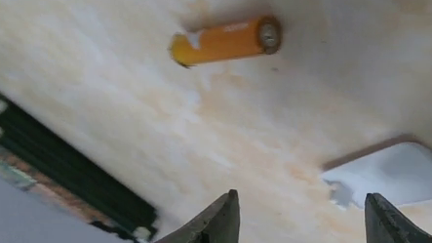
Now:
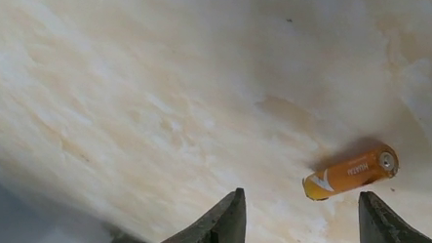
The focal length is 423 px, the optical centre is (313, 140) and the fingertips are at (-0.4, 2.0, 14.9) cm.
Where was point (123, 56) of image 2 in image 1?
out of view
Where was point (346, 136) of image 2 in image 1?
out of view
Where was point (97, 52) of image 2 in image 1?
out of view
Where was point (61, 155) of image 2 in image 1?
out of view
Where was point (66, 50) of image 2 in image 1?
out of view
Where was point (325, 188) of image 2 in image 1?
[196, 52]
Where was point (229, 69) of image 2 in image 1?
out of view
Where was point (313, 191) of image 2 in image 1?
[182, 53]
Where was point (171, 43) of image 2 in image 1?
out of view
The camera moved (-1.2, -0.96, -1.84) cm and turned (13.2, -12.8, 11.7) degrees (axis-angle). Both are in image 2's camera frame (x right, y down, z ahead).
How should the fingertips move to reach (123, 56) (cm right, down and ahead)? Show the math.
Match in image 1: out of view, so can't triangulate
Depth by eye ≈ 16.0 cm
Right of the camera = (x − centre x) × depth ÷ focal length = (123 − 313) × 16.0 ÷ 423 = -7.2 cm
Down from the camera = (y − centre y) × depth ÷ focal length = (56 − 140) × 16.0 ÷ 423 = -3.2 cm
From the fingertips = (right, down, depth) − fingertips = (-7.2, -3.2, 16.0) − (-0.4, 2.0, 14.9) = (-6.8, -5.2, 1.1) cm
Is that point where the fingertips would close? no
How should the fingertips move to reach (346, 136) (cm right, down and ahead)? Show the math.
Match in image 1: out of view, so can't triangulate
Depth by eye ≈ 14.0 cm
Right of the camera = (x − centre x) × depth ÷ focal length = (346 − 313) × 14.0 ÷ 423 = 1.1 cm
Down from the camera = (y − centre y) × depth ÷ focal length = (136 − 140) × 14.0 ÷ 423 = -0.1 cm
From the fingertips = (right, down, depth) − fingertips = (1.1, -0.1, 14.0) − (-0.4, 2.0, 14.9) = (1.5, -2.1, -0.9) cm
Is that point where the fingertips would close? no
